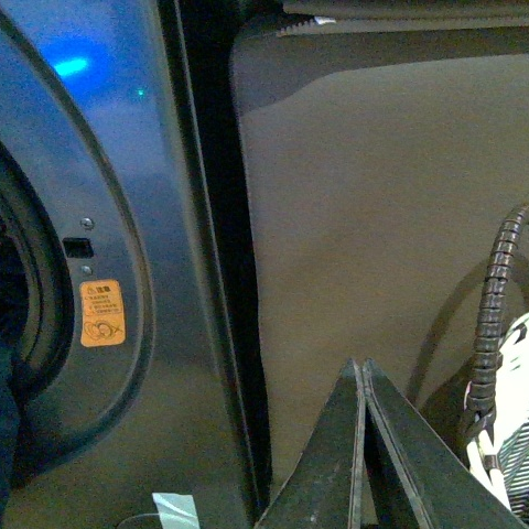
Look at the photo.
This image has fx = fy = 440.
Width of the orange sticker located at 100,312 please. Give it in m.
About 0.035 m.

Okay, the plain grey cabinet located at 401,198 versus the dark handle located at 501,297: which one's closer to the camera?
The dark handle.

